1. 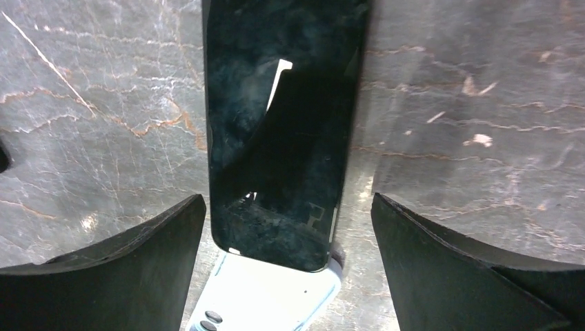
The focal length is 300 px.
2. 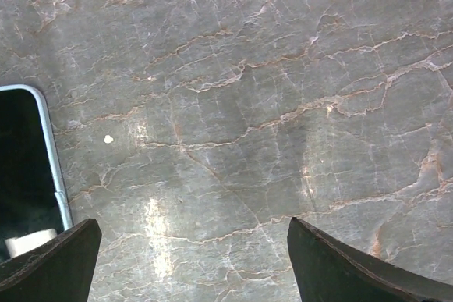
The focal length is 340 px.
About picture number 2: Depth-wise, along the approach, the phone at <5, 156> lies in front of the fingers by 10.5 cm.
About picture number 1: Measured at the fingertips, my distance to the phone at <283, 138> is 3.2 cm.
